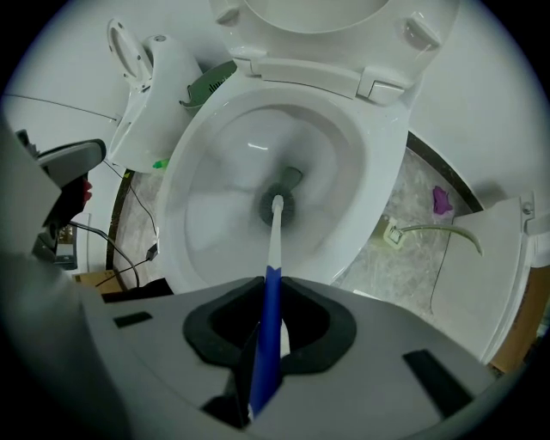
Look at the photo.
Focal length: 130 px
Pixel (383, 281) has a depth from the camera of 0.442 meters.
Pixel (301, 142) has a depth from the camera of 0.316 meters.
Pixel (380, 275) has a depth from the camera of 0.449 meters.
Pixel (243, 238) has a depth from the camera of 0.304 meters.
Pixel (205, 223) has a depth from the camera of 0.267 meters.
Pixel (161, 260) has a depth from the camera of 0.176 meters.
